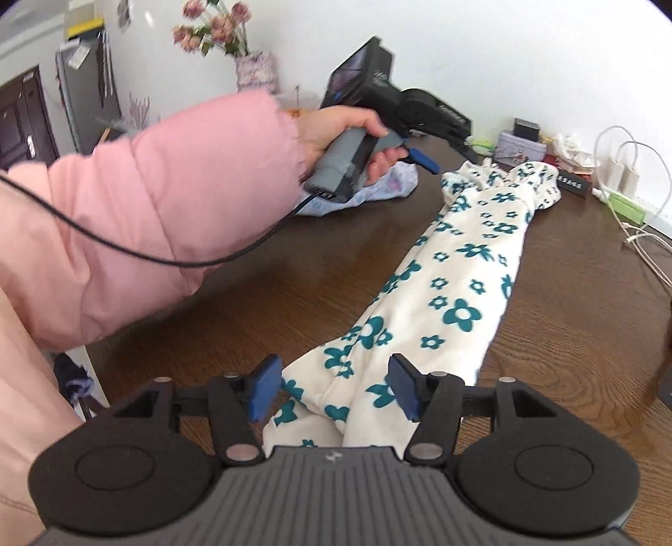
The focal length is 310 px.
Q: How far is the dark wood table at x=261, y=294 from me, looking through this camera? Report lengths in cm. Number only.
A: 32
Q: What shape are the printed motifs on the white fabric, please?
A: Flower-shaped
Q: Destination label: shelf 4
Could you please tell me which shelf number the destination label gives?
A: Shelf 4
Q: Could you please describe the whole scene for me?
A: A person in a puffy pink garment holds a dark handheld device with a cable over a brown wooden table. A white cloth item with a green floral print lies stretched along the table, with a black gripper in the foreground. Behind it are assorted small items, white cables and a vase of pink flowers against a white wall.
